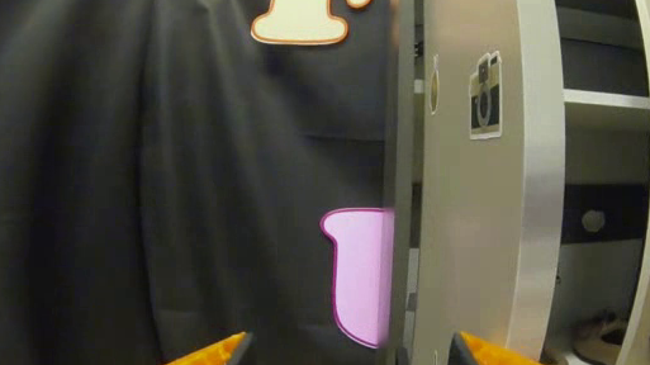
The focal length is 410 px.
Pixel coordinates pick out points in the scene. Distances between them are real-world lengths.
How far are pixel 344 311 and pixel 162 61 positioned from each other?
58.4cm

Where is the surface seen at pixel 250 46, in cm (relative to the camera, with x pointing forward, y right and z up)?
(65.8, -13.3, 26.5)

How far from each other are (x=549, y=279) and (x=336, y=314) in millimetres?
619

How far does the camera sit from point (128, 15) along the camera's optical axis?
57.0 cm

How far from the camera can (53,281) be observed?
0.45m

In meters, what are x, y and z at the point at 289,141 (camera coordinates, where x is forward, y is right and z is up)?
(0.671, -0.060, 0.077)

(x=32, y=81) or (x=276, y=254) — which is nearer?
(x=32, y=81)

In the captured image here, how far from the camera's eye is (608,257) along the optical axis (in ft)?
1.98

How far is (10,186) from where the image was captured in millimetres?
392

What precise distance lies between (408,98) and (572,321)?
606mm

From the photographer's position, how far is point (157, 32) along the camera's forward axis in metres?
0.62

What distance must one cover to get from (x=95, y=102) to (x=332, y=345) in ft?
2.02

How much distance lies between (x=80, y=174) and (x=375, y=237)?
48.3 centimetres

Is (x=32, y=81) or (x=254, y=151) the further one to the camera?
(x=254, y=151)

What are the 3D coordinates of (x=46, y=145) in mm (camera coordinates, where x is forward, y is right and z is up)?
(447, -374, 50)

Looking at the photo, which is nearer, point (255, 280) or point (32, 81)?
point (32, 81)

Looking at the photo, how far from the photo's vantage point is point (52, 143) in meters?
0.46

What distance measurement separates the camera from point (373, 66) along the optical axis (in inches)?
25.62

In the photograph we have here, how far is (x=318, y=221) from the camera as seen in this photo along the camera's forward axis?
0.68 meters

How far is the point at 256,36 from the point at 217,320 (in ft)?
1.90

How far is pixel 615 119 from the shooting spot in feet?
1.50
